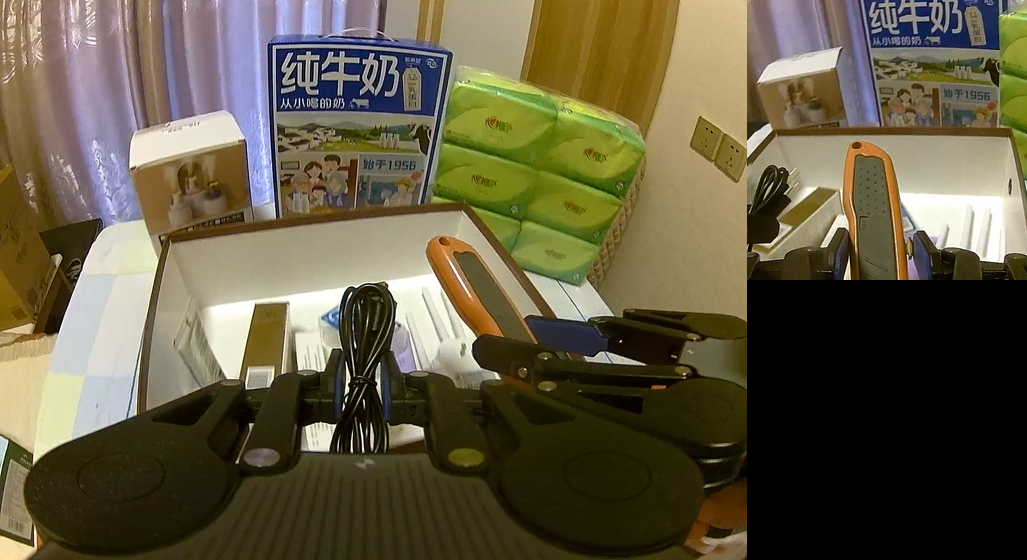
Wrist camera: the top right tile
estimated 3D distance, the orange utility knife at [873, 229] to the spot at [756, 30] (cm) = 162.3
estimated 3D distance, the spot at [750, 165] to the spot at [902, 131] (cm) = 21.1
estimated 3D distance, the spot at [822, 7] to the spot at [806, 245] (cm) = 125.5
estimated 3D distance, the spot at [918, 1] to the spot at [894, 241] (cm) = 36.6
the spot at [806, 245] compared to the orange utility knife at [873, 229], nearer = orange utility knife at [873, 229]
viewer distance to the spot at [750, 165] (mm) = 370
